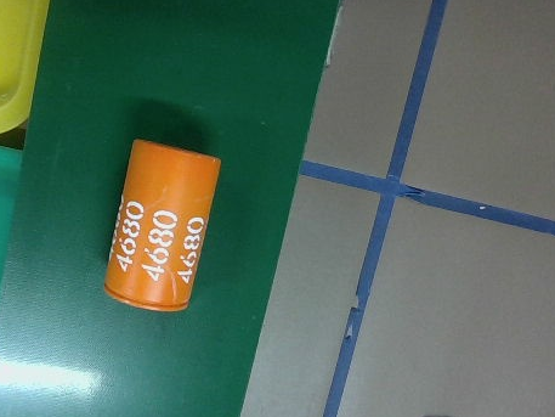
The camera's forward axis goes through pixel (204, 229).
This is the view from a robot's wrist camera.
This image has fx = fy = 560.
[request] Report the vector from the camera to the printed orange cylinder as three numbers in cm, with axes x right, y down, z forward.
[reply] -1.6, -2.2, 26.9
